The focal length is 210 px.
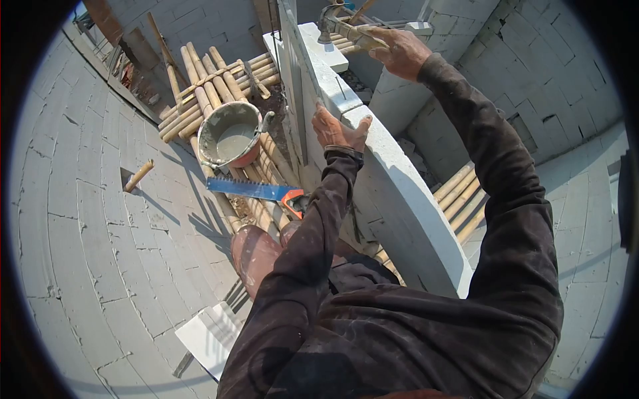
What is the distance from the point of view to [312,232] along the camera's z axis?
14.14 inches

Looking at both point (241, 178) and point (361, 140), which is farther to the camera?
point (241, 178)

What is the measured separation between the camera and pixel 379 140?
1.533 ft

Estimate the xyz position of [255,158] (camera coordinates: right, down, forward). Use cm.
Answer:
(-31.2, -20.0, 90.2)

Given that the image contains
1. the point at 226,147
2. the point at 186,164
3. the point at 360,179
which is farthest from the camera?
the point at 186,164

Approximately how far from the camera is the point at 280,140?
2715 millimetres

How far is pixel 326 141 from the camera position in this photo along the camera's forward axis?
44.3 centimetres

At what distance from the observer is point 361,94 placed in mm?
3010

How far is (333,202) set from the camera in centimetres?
38.8

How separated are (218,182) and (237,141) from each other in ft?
0.699

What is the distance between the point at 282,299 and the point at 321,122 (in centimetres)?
36.6

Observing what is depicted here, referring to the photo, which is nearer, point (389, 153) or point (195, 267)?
point (389, 153)

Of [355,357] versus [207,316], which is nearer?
[355,357]

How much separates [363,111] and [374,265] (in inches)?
16.83

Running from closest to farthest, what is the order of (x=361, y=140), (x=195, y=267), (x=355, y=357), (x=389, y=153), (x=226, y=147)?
(x=355, y=357)
(x=361, y=140)
(x=389, y=153)
(x=226, y=147)
(x=195, y=267)

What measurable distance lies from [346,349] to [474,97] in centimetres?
39.1

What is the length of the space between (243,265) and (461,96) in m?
0.651

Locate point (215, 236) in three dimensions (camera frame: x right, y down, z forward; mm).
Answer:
(-1077, 355, 1839)

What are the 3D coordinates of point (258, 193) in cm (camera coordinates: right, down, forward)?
(-28.1, -3.6, 86.8)

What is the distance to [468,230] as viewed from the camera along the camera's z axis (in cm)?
99.4

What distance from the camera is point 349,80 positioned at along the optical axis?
2.851 m

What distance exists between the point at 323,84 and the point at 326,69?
66mm

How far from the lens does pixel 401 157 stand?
46.2 cm
